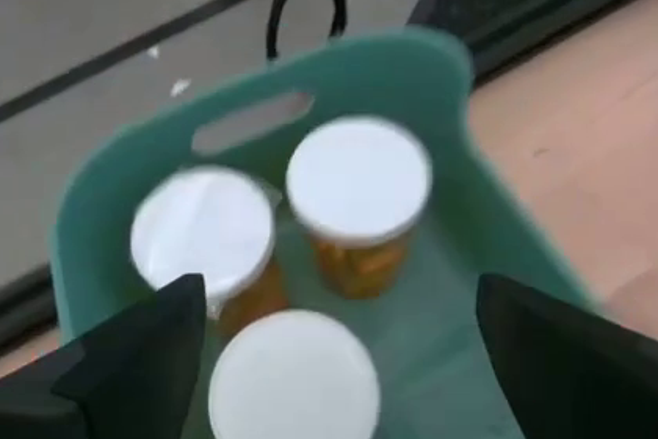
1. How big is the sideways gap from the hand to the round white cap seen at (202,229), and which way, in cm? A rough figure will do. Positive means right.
-4
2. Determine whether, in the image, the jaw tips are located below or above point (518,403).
above
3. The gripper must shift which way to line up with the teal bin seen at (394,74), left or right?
right
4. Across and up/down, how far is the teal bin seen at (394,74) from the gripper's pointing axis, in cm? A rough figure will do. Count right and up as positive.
[2, 4]
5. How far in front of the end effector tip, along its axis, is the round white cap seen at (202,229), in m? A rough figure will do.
0.05
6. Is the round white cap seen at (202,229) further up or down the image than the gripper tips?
up
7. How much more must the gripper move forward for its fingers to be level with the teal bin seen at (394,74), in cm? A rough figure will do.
9
